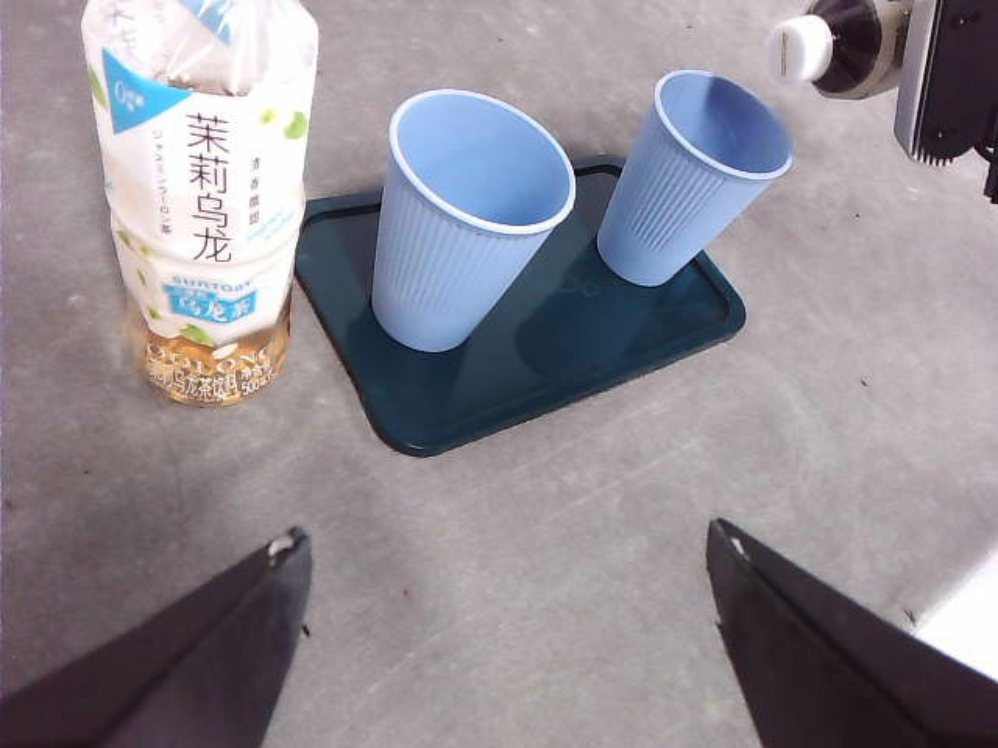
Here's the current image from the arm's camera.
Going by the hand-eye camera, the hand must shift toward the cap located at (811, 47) up.
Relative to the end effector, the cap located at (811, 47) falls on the right.
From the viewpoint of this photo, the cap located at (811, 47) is 33.1cm away.
